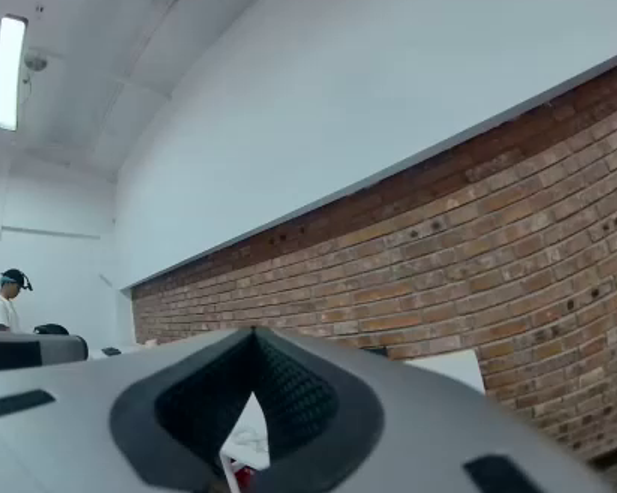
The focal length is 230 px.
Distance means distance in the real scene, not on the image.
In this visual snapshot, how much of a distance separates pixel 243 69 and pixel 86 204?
112.17 inches

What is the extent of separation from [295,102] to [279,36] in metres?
0.55

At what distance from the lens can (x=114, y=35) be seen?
0.92 metres

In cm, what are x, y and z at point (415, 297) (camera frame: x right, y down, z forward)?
(39.8, 19.0, 84.0)

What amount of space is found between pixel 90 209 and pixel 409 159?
356.2 cm

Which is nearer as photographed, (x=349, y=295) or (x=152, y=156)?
(x=349, y=295)

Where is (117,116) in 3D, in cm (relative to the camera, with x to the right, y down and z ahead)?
(-203.5, -141.6, 165.7)

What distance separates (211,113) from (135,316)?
244.1 cm

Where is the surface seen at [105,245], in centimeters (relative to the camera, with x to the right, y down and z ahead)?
(-263.8, 5.6, 224.8)

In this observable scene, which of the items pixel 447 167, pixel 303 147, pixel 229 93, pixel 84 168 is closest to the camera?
pixel 447 167

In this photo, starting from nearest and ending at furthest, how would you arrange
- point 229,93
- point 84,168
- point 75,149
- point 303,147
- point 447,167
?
1. point 447,167
2. point 303,147
3. point 229,93
4. point 75,149
5. point 84,168

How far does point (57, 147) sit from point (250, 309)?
3.24 m

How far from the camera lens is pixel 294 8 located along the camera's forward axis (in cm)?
94.2

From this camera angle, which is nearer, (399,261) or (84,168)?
(399,261)

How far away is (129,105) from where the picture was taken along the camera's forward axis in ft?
5.29

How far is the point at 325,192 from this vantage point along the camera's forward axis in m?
0.87

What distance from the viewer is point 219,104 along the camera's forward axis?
49.03 inches

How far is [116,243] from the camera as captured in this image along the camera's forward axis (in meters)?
2.28

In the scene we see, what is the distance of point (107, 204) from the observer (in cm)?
234.4

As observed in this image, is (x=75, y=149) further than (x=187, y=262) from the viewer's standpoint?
Yes

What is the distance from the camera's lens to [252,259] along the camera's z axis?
4.082 ft

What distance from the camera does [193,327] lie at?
1515 mm

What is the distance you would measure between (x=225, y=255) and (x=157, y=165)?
1.21 meters
